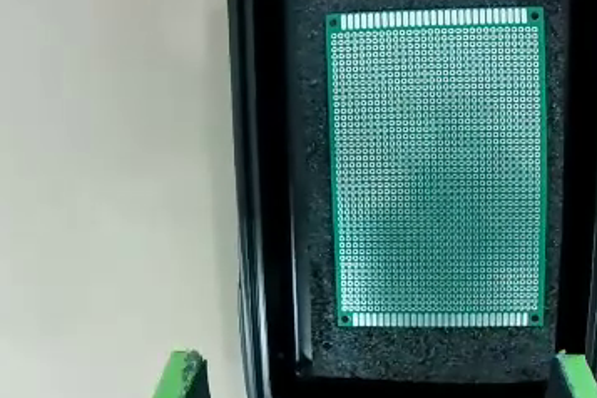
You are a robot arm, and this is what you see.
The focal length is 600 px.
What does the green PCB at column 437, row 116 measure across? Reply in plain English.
The breadth of the green PCB at column 437, row 116 is about 3.1 in.
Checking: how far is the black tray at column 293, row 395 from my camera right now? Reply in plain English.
The camera sees the black tray at column 293, row 395 at a depth of 9.3 in.
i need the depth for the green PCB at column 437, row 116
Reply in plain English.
The green PCB at column 437, row 116 is at a depth of 8.4 in.
